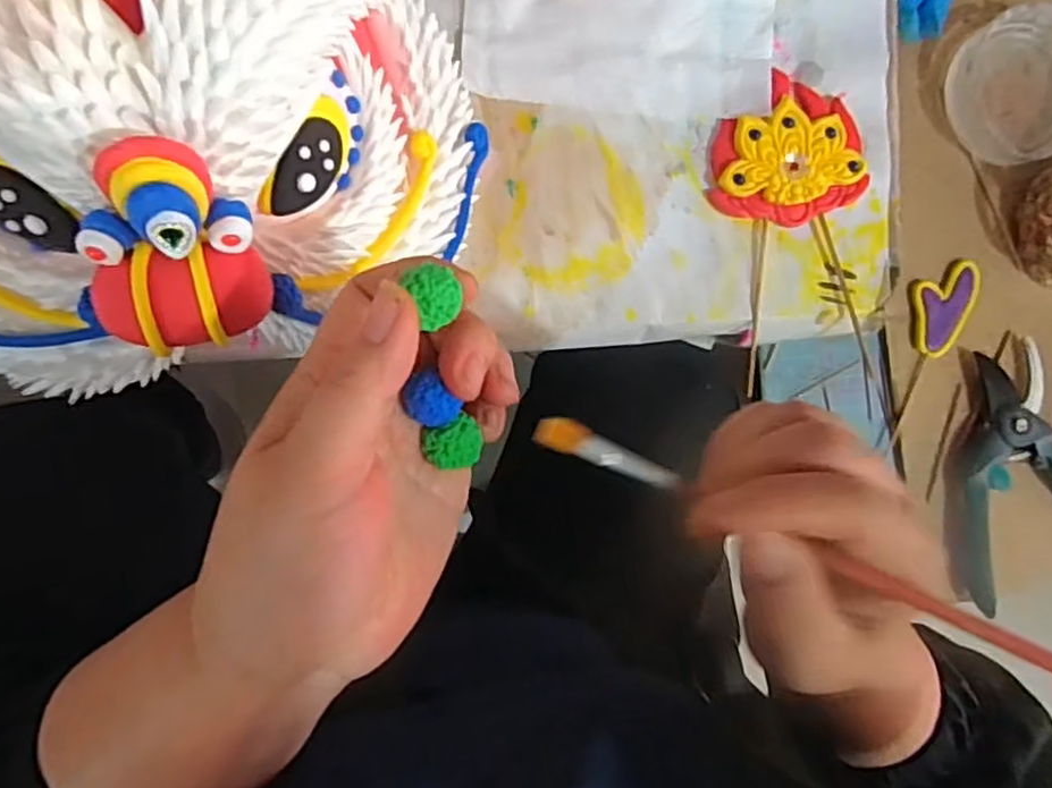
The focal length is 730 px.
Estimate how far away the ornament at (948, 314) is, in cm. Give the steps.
Endpoints: (969, 259), (921, 355)
Physical size ≈ 8.1 cm
Apparent size = √((969 − 921)² + (355 − 259)²) = 107 px
Distance from the camera = focal length × physical size ÷ apparent size = 730 × 8.1 ÷ 107 = 55.3 cm
